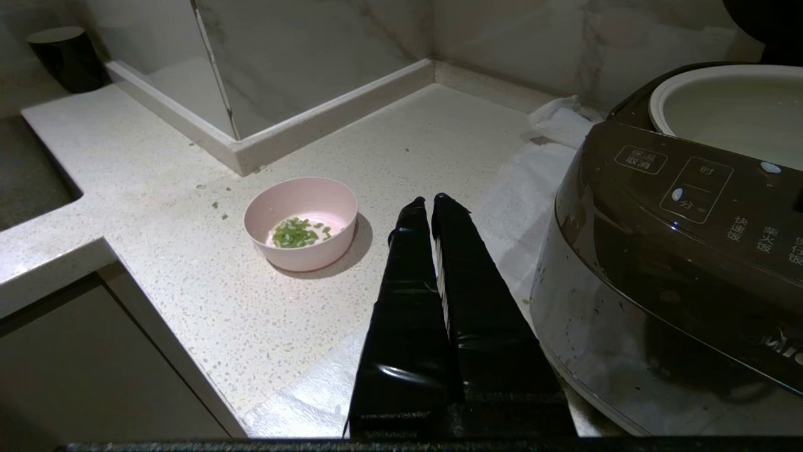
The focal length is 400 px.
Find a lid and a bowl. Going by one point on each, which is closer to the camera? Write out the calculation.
Lid: pixel (768, 19), depth ≈ 34.6 cm
Bowl: pixel (313, 254), depth ≈ 39.2 cm
Compare the depths: 34.6 < 39.2
Closer to the camera: lid
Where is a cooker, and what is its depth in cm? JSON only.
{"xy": [659, 251], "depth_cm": 17.6}
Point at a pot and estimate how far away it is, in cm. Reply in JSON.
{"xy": [722, 113], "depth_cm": 36.9}
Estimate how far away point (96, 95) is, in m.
0.758
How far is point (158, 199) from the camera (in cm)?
51.6
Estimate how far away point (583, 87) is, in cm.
59.7
